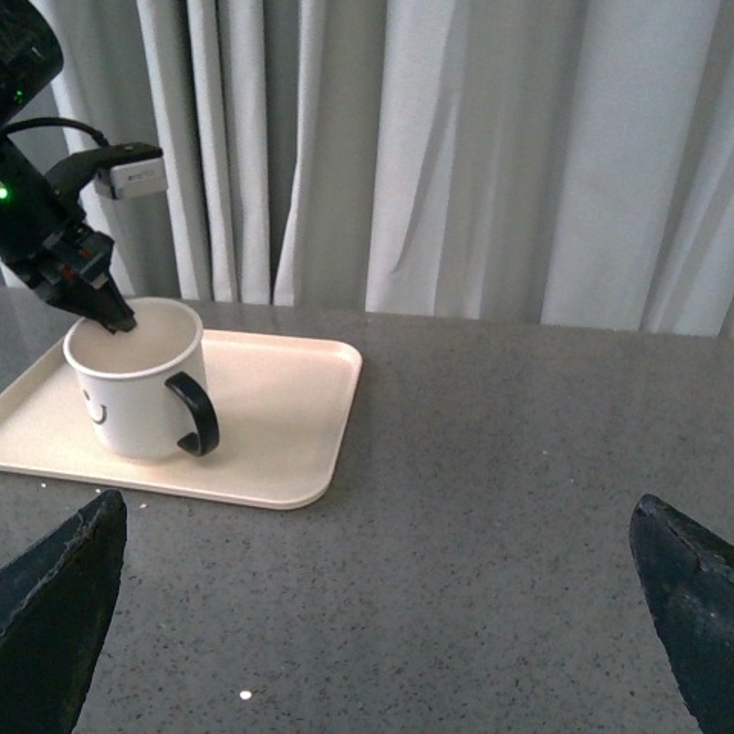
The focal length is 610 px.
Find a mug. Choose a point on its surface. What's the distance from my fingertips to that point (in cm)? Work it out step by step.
Where the fingertips would meet: pixel (377, 511), depth ≈ 10.0 cm
Mug: pixel (139, 375), depth ≈ 40.6 cm
Ahead = object depth - fingertip depth = 40.6 - 10.0 = 30.6 cm
Right of the fingertips ≈ -13.4 cm
Down from the fingertips ≈ -2.2 cm
Straight-line distance = √(ahead² + right² + down²) = √(30.6² + (-13.4)² + (-2.2)²) = 33.5 cm
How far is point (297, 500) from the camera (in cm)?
43.0
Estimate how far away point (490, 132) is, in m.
0.558
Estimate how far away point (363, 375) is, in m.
0.586
